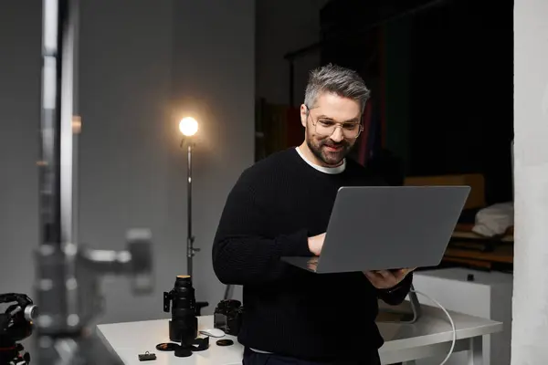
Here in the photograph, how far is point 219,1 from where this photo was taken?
3881mm

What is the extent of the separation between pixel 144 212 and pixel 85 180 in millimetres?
431

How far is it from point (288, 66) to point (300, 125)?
49 centimetres

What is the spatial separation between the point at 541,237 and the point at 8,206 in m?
2.82

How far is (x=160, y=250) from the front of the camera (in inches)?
145

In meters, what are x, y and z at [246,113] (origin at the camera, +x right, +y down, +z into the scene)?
(-0.20, -0.49, 3.98)

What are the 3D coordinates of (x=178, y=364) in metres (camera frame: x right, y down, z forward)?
(-0.26, 0.50, 1.52)

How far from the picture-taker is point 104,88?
3465 millimetres

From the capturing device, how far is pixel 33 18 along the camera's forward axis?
3.22 meters

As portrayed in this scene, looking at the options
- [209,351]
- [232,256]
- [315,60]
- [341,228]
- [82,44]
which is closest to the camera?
[341,228]

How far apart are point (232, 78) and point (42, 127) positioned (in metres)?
1.33

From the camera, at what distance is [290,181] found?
137cm

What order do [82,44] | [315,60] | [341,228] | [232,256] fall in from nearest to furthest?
[341,228] < [232,256] < [82,44] < [315,60]

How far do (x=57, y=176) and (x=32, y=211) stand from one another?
27cm

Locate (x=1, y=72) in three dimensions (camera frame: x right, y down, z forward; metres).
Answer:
(-1.55, -0.62, 3.15)

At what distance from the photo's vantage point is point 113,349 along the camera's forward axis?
5.49ft

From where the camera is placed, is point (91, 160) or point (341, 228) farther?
point (91, 160)

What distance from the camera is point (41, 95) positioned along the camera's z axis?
325 cm

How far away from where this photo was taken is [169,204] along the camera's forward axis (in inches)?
145

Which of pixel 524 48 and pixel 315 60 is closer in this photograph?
pixel 524 48

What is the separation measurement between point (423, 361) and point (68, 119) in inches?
95.3

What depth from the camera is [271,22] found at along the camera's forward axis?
4.38 meters

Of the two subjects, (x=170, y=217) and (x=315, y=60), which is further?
(x=315, y=60)
